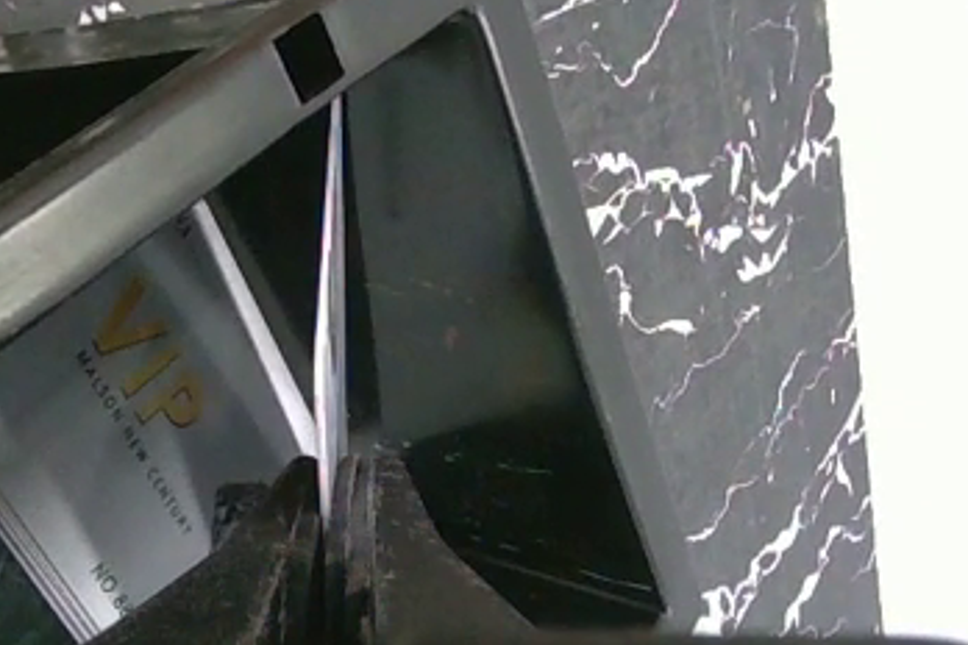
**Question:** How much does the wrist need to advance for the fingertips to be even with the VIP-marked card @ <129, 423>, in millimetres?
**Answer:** 20 mm

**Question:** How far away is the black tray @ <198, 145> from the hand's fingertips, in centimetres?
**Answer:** 6.4 cm

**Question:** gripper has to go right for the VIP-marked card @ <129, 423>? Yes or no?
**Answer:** no

